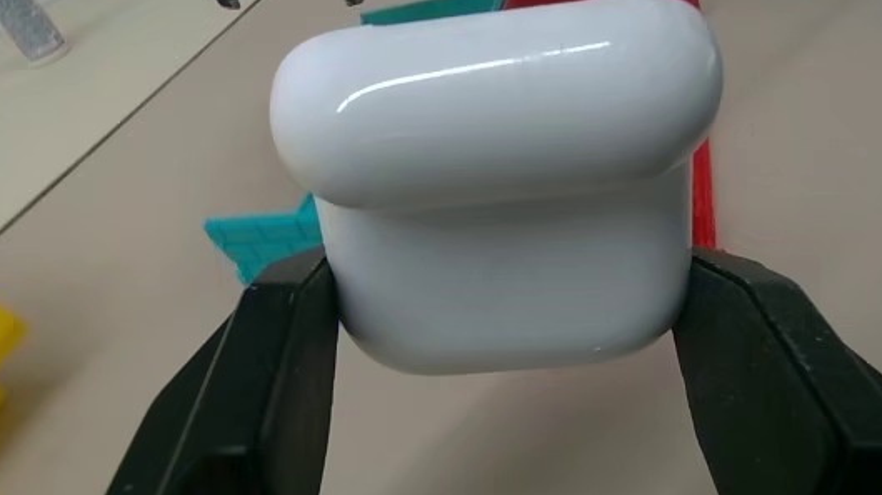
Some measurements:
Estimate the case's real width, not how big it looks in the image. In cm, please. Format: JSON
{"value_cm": 4.7}

